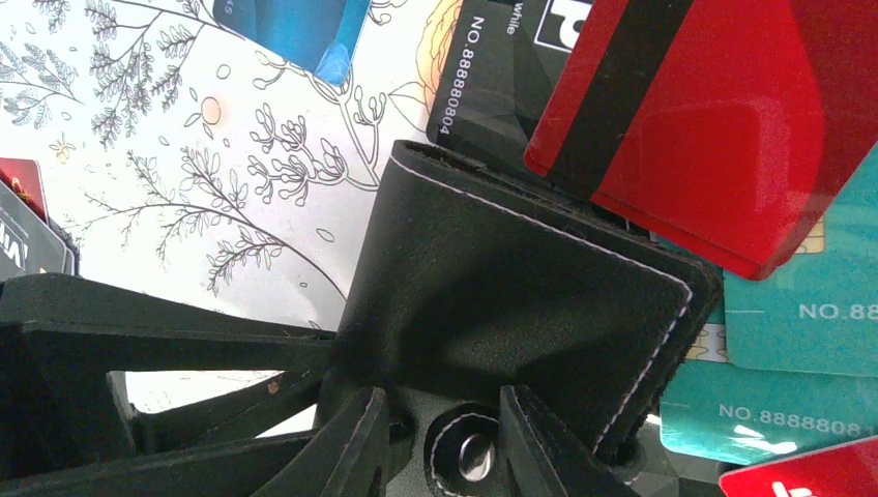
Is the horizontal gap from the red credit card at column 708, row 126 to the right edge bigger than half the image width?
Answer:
no
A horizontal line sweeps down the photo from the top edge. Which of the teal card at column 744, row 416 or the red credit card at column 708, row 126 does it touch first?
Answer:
the red credit card
